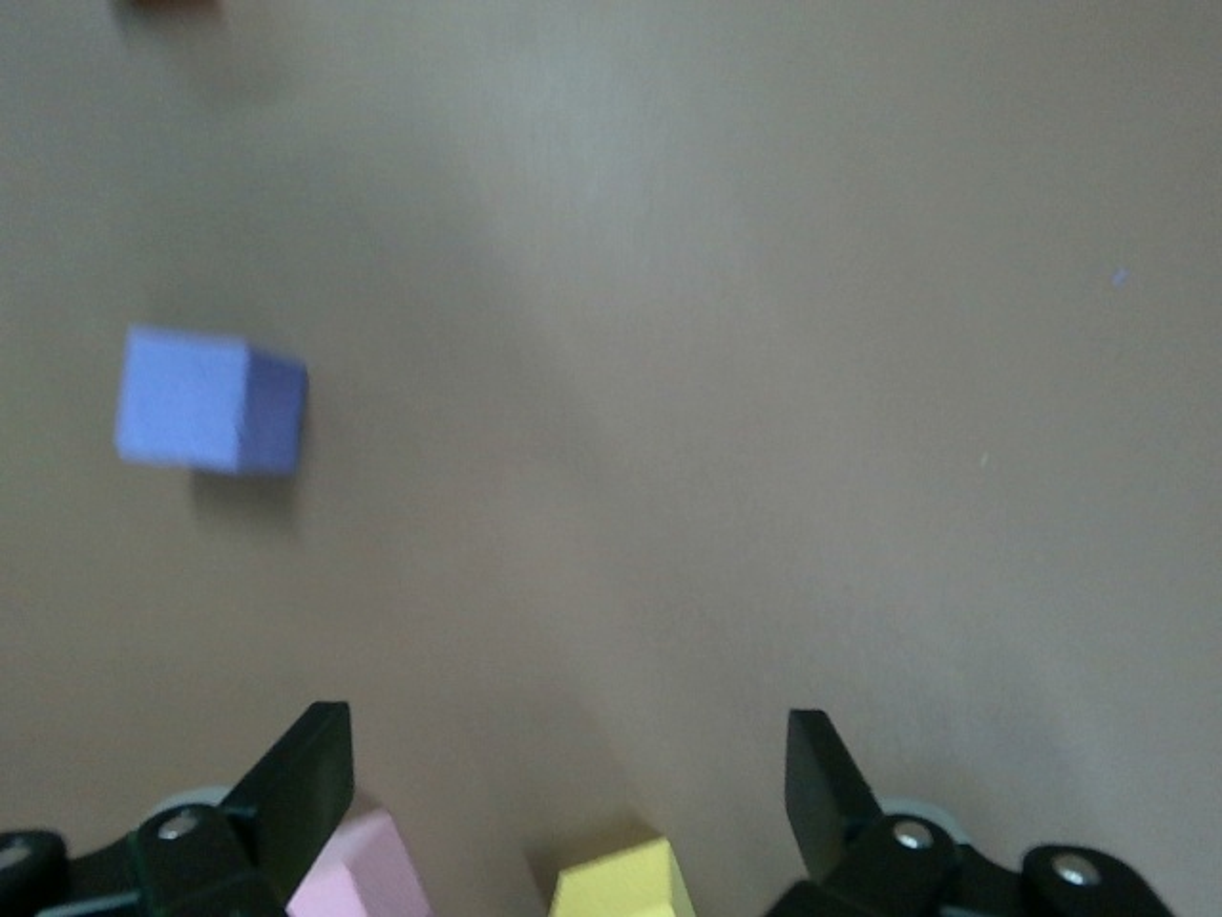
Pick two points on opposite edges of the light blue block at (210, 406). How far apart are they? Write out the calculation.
Real size: about 6.1 cm
Opposite edges: (203, 468), (219, 338)
Size in the image = sqrt((219 - 203)^2 + (468 - 338)^2) = 131 px
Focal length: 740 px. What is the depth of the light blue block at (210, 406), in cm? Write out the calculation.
Depth = focal length * real size / size in the image = 740 * 6.1 / 131 = 34.5 cm
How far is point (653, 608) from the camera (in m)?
0.384
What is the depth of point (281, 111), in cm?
40.5
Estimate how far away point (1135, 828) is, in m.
0.365
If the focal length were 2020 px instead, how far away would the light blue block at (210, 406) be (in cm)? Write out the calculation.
Depth = focal length * real size / size in the image = 2020 * 6.1 / 131 = 94.1 cm
